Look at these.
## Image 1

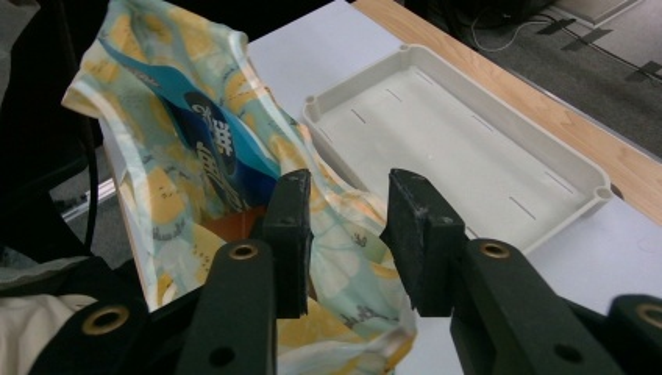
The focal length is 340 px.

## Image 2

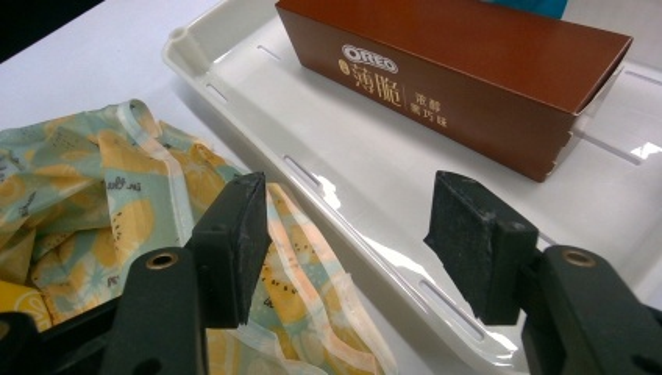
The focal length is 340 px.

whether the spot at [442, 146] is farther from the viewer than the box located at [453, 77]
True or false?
true
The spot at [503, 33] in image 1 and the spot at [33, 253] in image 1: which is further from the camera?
spot at [503, 33] in image 1
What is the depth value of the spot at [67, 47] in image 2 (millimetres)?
392
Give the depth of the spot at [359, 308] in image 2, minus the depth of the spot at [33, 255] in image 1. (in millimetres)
-406
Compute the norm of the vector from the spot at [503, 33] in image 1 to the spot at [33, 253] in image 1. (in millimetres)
1853
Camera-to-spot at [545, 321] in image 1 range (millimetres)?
53
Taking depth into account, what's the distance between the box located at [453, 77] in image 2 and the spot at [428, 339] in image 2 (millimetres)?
122
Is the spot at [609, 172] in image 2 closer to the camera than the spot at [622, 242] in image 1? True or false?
true
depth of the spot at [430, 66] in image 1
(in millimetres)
493
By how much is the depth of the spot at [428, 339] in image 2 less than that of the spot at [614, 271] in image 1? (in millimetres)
171
